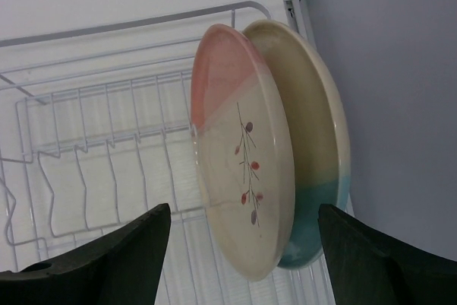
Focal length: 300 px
In this image, is the dish rack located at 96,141 less than 600 mm from the tips of the fingers? Write 1 for yes and 0 for no. -> 1
I need the distance from the fingertips to the plate located at 250,107. Use millimetres. -> 77 mm.
